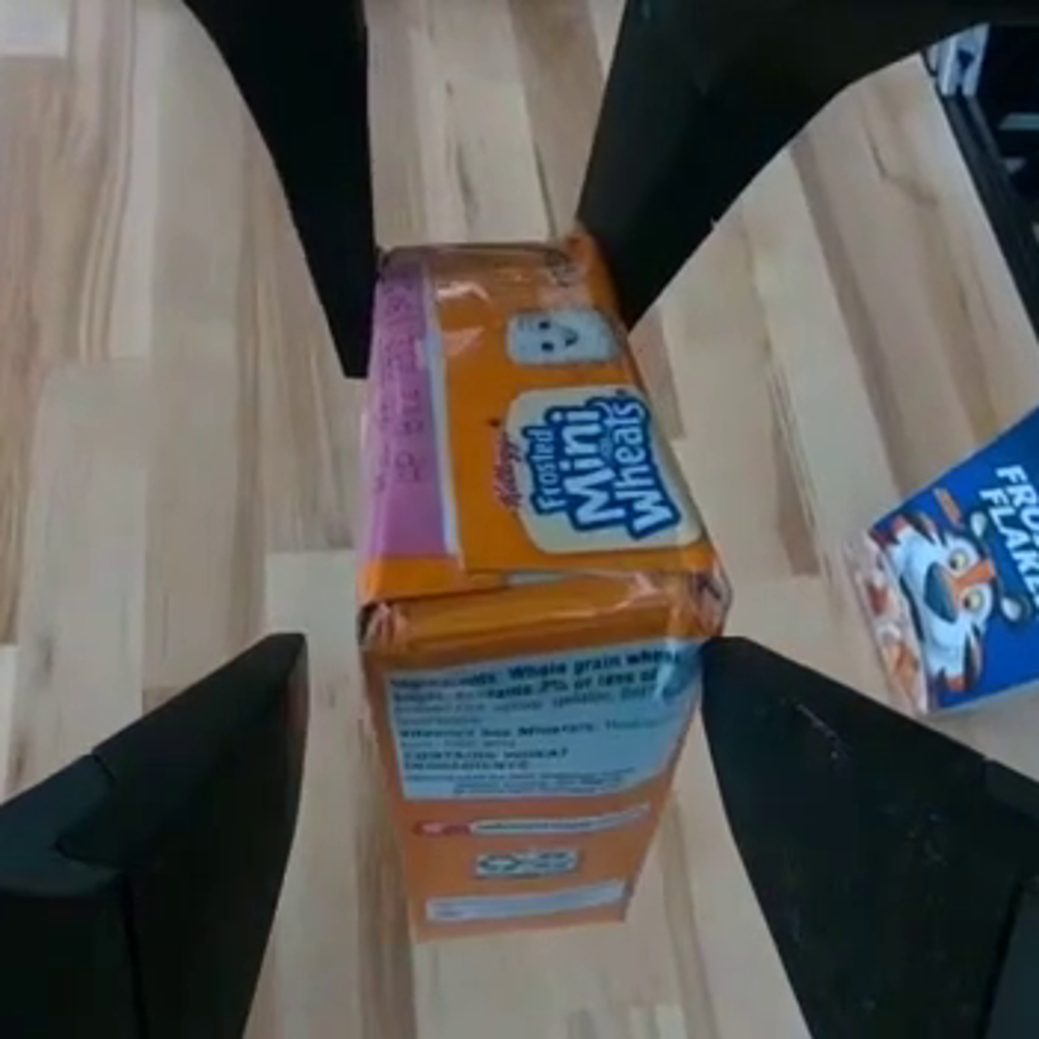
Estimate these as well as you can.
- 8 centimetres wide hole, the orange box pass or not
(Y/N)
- Y
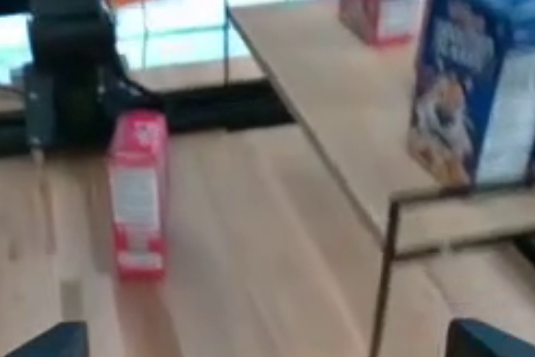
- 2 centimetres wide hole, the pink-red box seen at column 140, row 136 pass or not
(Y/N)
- N
